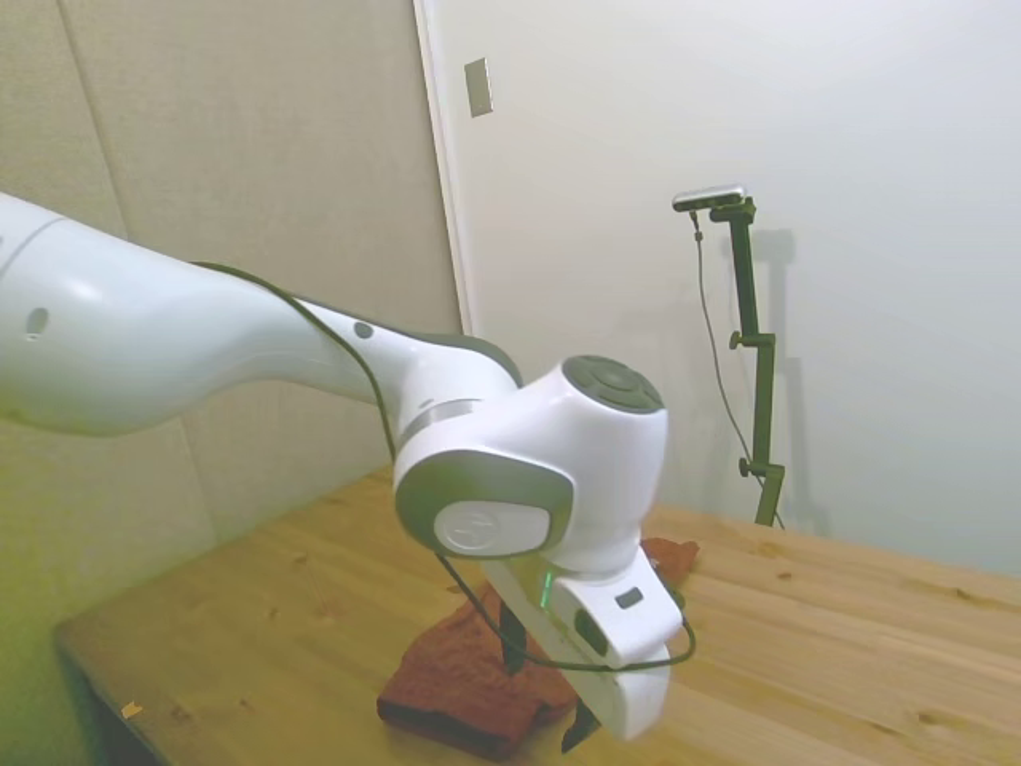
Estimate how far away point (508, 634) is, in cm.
56.6
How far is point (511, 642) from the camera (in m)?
0.56
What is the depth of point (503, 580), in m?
0.54
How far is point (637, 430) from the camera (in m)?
0.38
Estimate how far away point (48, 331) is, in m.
0.28
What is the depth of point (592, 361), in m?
0.40
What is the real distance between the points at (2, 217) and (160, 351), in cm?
9.6
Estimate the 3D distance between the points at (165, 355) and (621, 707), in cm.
35.9
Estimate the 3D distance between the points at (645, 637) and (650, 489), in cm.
9.8
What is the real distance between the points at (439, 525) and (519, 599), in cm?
18.2
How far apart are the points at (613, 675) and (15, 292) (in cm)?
40.0
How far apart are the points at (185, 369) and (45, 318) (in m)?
0.07
